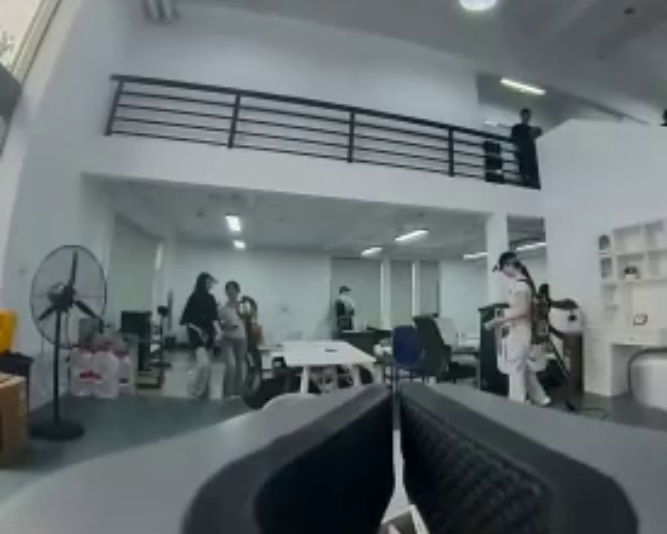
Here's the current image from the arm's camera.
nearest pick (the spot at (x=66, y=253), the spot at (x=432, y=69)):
The spot at (x=66, y=253).
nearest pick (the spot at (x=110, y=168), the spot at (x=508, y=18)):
The spot at (x=110, y=168).
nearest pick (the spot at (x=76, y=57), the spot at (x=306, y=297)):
The spot at (x=76, y=57).
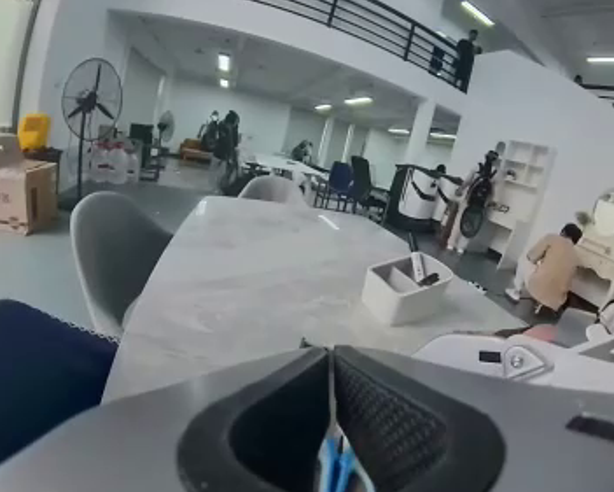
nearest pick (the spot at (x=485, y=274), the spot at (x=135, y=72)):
The spot at (x=485, y=274).
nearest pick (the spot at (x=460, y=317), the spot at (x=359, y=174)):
The spot at (x=460, y=317).
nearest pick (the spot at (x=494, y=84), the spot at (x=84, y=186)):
The spot at (x=84, y=186).
